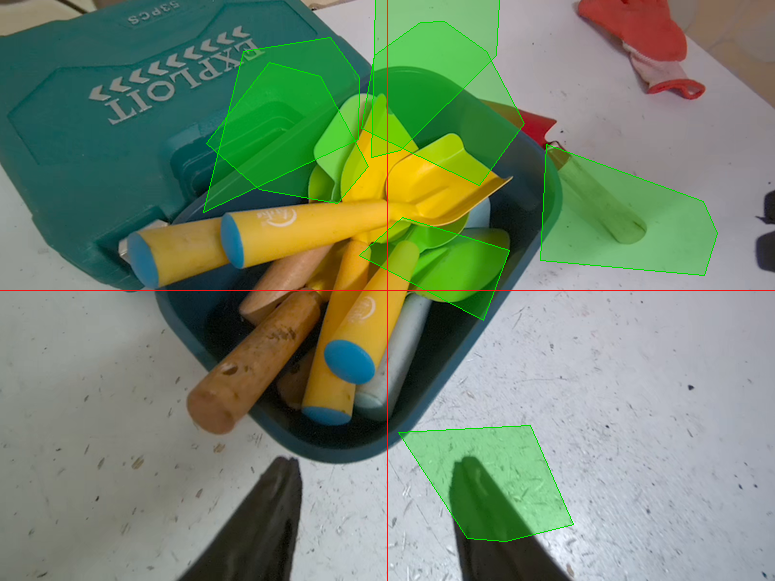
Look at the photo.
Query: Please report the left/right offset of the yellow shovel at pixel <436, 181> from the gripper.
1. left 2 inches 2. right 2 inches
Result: 2. right 2 inches
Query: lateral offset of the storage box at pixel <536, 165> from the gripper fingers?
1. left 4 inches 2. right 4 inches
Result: 2. right 4 inches
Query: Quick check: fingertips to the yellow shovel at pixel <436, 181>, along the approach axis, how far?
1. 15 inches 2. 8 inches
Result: 2. 8 inches
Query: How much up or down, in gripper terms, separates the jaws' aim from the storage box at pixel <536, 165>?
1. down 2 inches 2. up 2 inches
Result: 2. up 2 inches
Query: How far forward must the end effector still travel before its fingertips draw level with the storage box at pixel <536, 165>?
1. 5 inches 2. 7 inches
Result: 2. 7 inches
